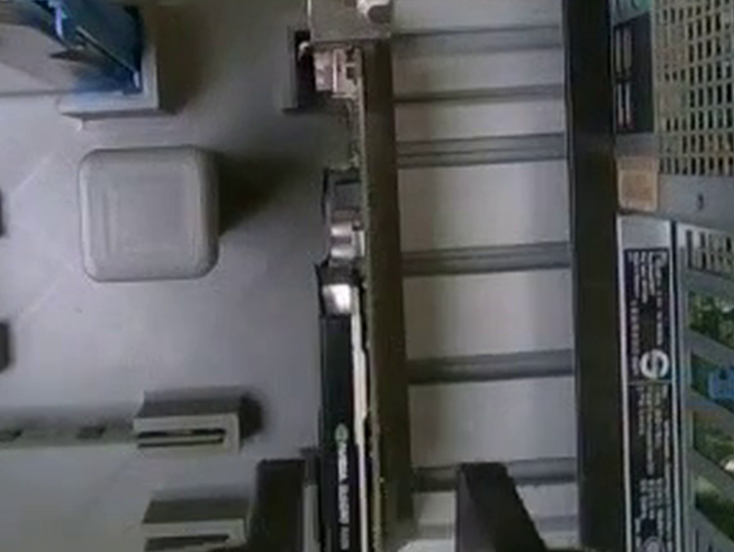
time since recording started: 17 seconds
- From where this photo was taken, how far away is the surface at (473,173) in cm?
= 36.7
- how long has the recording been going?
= 17 seconds
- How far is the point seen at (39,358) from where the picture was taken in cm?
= 35.5
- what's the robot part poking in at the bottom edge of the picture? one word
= gripper
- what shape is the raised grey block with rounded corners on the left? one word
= square
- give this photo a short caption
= a close view of computer parts, with a grey board on the left and a slotted frame beside it.
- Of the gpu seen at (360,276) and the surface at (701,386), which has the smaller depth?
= gpu seen at (360,276)
